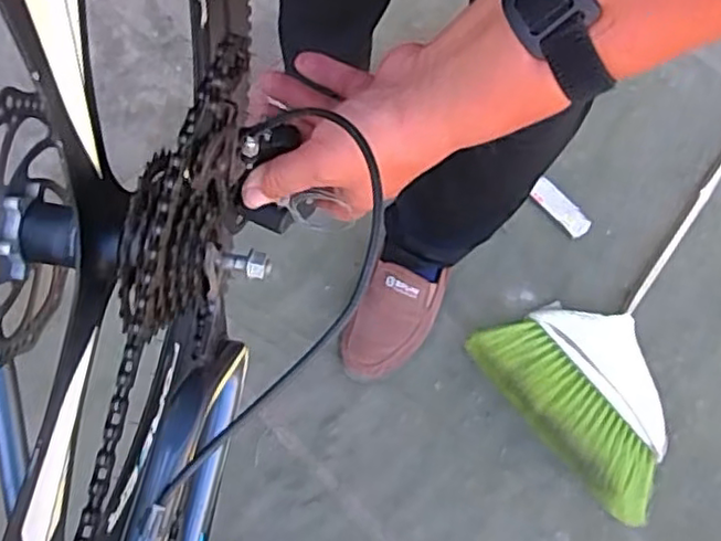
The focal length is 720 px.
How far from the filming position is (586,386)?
90.1 centimetres

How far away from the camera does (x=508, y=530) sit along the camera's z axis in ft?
2.809

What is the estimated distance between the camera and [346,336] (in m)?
0.885

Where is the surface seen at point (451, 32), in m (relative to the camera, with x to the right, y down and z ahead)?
(0.046, -0.120, 0.366)

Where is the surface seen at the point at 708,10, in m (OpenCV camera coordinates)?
(0.137, -0.102, 0.287)

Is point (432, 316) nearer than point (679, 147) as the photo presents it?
Yes

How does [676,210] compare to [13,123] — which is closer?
[13,123]

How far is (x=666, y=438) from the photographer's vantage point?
0.889m

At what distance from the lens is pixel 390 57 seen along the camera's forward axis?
40.0 cm

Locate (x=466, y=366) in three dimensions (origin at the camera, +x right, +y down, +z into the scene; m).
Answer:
(0.137, 0.124, 0.924)

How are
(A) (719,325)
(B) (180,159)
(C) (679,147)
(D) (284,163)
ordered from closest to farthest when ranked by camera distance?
(B) (180,159) → (D) (284,163) → (A) (719,325) → (C) (679,147)

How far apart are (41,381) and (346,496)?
0.481 meters

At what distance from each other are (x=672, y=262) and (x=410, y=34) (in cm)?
51.5

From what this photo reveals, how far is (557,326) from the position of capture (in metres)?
0.927

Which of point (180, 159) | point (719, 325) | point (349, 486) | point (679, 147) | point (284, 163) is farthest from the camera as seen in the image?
point (679, 147)

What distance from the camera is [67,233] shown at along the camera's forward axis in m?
0.388

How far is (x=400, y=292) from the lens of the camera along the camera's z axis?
0.883m

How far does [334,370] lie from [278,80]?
0.534 meters

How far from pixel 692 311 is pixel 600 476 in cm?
28.5

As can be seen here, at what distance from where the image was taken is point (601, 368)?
2.954 feet

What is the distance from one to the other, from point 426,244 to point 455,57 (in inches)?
18.65

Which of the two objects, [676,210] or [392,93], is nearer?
[392,93]

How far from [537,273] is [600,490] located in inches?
11.60
